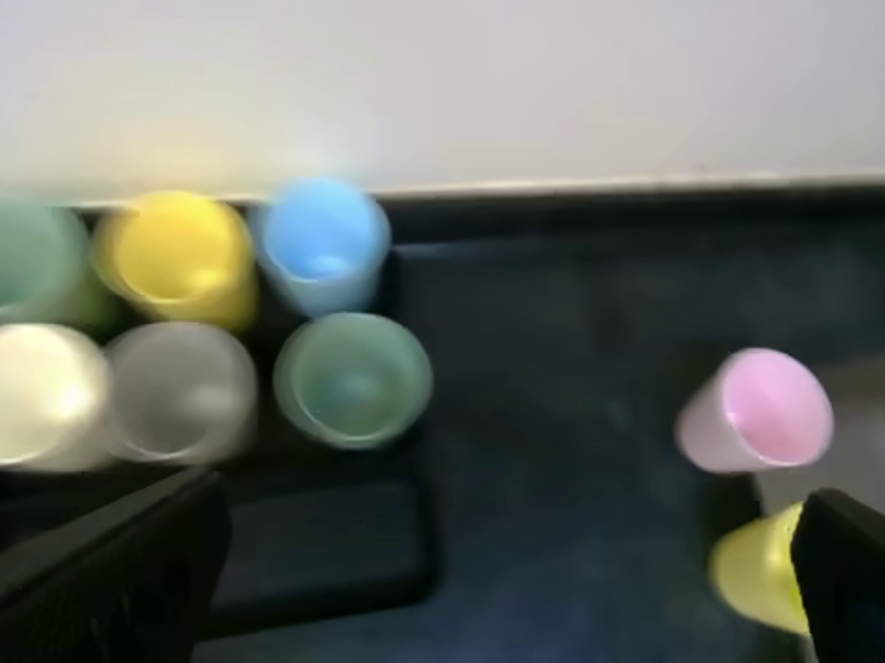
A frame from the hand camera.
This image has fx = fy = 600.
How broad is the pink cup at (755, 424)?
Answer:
9.8cm.
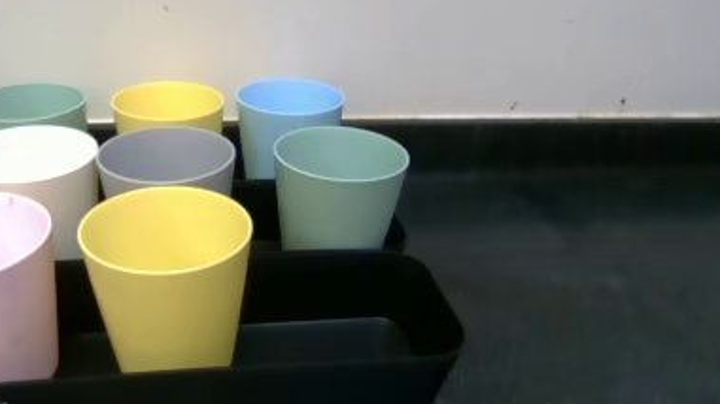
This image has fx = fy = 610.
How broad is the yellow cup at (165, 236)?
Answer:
6.3cm.
